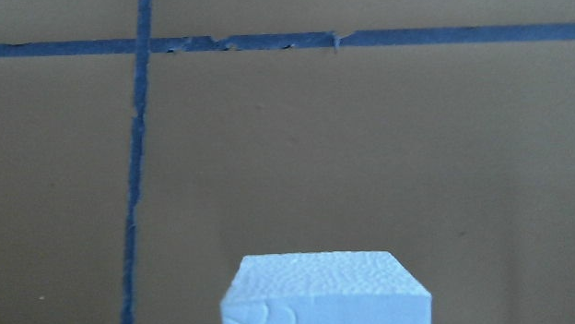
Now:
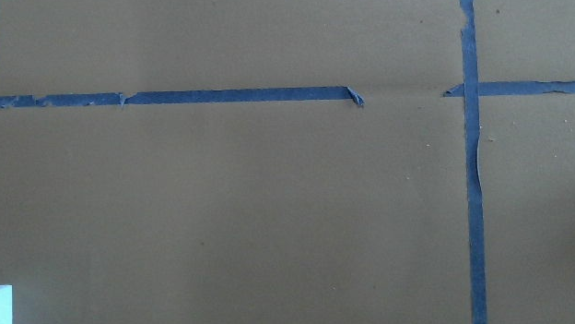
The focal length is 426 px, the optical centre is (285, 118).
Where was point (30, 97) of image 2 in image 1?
[208, 38]
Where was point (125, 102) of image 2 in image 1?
[340, 43]
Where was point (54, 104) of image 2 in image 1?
[241, 47]
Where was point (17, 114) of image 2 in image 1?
[189, 61]
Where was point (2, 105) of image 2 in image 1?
[169, 49]
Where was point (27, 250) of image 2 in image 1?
[203, 238]
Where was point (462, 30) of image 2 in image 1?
out of view
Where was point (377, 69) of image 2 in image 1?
out of view
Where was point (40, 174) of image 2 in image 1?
[221, 138]
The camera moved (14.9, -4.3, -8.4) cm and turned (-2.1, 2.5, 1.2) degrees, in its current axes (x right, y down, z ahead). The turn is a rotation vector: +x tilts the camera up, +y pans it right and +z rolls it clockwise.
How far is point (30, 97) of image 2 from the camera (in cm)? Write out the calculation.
In image 1: (208, 38)
Lens distortion: small
Corrected for the turn = (208, 38) rotated by (2.1, -2.5, -1.2) degrees = (186, 23)
Disparity in x = 186 - 30 = 156 px
Pixels from centre = 186 - 285 = -99 px
Depth = (focal length × move right - pixels from centre × move ahead) / disparity = (426 × 14.9 - (-99) × (-8.4)) / 156 = (6347.4 - 831.6) / 156 = 5515.8 / 156 = 35.4 cm
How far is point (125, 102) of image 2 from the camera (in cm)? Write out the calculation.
In image 1: (340, 43)
Lens distortion: small
Corrected for the turn = (340, 43) rotated by (2.1, -2.5, -1.2) degrees = (320, 26)
Disparity in x = 320 - 125 = 195 px
Pixels from centre = 320 - 285 = 35 px
Depth = (focal length × move right - pixels from centre × move ahead) / disparity = (426 × 14.9 - 35 × (-8.4)) / 195 = (6347.4 - (-294)) / 195 = 6641.4 / 195 = 34.1 cm
